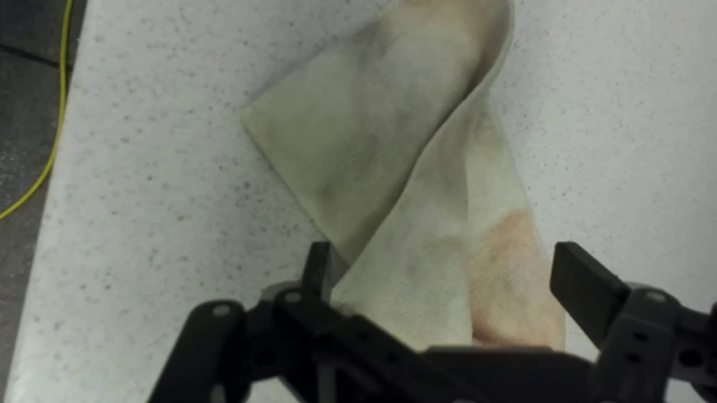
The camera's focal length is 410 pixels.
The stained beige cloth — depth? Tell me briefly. Maybe 214 mm.
